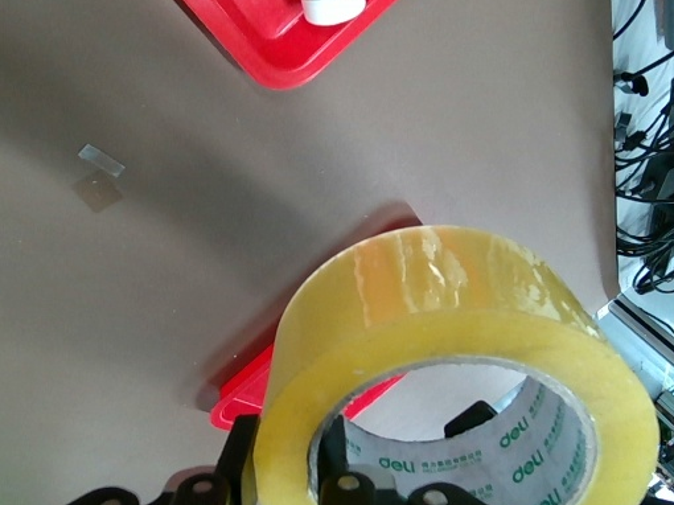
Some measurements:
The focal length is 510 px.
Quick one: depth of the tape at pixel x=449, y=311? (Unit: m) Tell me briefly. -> Approximately 0.114 m.
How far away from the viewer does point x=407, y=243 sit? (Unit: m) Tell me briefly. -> 0.140 m, roughly.
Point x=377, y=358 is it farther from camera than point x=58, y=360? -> Nope.
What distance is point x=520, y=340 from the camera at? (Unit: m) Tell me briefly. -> 0.118 m or so.
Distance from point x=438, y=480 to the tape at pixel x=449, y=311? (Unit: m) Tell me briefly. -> Around 0.095 m.
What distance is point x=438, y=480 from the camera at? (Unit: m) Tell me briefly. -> It's roughly 0.180 m from the lens.
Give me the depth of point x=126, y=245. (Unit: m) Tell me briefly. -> 0.404 m from the camera.
